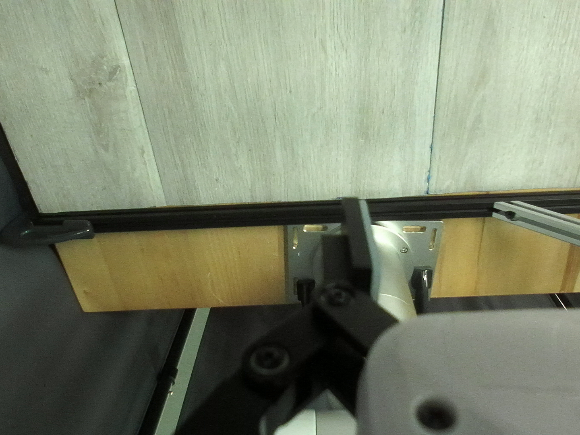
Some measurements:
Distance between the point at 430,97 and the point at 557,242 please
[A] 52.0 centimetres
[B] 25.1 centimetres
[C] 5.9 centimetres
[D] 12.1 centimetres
[B] 25.1 centimetres
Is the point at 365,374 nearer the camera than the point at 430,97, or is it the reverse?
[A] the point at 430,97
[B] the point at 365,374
[B] the point at 365,374
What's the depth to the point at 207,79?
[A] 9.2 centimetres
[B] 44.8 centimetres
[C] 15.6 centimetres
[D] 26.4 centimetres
[B] 44.8 centimetres
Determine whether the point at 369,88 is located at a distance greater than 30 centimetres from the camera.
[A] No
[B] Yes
[B] Yes
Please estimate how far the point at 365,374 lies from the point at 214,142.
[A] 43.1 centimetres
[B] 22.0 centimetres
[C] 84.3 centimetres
[A] 43.1 centimetres
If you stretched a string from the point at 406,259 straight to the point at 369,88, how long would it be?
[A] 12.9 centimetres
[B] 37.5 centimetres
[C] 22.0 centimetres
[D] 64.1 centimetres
[C] 22.0 centimetres
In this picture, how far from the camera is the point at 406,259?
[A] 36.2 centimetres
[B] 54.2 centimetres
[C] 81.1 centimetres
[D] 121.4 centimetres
[B] 54.2 centimetres
